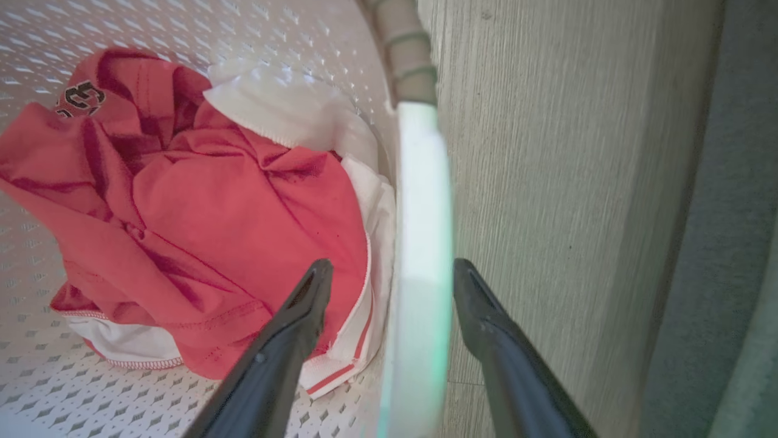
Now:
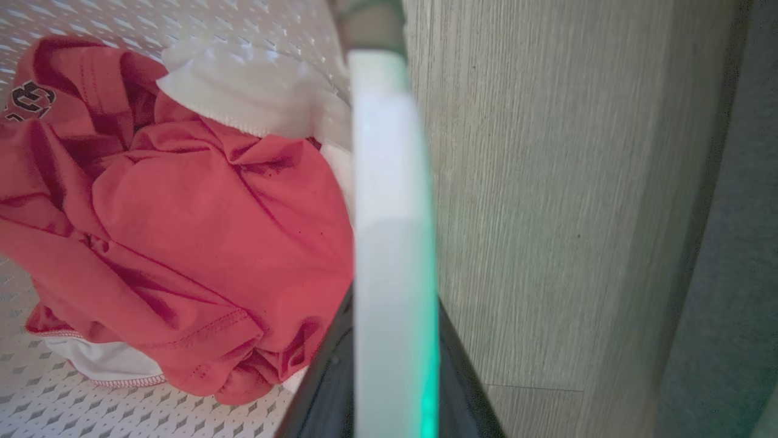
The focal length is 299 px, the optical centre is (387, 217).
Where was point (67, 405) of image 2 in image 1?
[85, 382]
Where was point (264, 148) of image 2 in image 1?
[292, 157]
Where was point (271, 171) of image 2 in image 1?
[296, 177]
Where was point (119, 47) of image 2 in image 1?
[171, 61]
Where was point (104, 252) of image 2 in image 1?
[141, 239]
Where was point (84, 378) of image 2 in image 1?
[100, 359]
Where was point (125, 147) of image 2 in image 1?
[163, 147]
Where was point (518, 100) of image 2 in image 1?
[517, 123]
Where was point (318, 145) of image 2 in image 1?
[339, 157]
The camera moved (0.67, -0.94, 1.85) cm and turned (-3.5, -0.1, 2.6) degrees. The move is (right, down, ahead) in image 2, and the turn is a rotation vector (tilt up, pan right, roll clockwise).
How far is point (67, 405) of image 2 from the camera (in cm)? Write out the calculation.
In image 1: (85, 382)
Lens distortion: too large to triangulate
Depth by eye ≈ 17.7 cm
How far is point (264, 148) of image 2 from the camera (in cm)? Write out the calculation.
In image 1: (292, 157)
Lens distortion: small
With the camera's turn undone = (292, 157) rotated by (3.5, 0.1, -2.6) degrees = (288, 142)
Shift in x = 288 − 264 = 24 px
Pixels from centre = 288 − 387 = -99 px
Depth = (focal length × move right − pixels from centre × move ahead) / shift = (299 × 0.67 − (-99) × 1.85) / 24 = (200.33 − (-183.15)) / 24 = 383.48 / 24 = 16.0 cm
